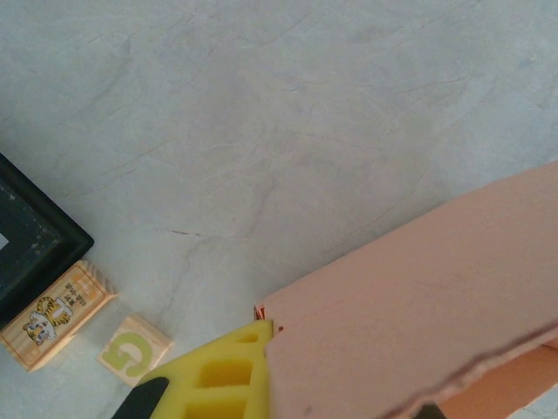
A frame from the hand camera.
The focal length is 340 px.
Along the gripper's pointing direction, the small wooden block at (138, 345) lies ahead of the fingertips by 7.3 cm.
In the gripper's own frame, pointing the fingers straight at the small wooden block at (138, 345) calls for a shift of 7.8 cm left and 8.2 cm down.
